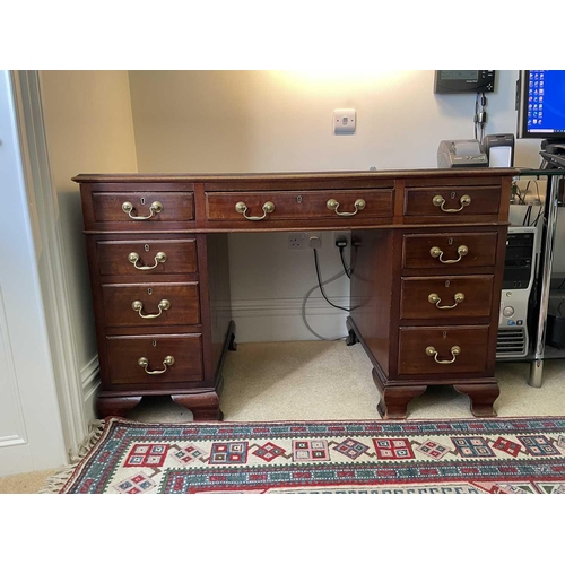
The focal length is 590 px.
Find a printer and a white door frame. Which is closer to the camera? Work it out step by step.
Printer: at (461, 154), depth ≈ 198.4 cm
White door frame: at (49, 257), depth ≈ 164.1 cm
Comparison: 164.1 < 198.4
Closer to the camera: white door frame
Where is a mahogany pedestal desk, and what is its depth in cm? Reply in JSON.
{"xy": [389, 277], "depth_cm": 185.8}
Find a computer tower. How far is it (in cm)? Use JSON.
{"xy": [516, 293], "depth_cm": 201.2}
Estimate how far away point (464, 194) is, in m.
1.783
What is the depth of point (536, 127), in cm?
208.8
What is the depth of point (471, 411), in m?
1.921
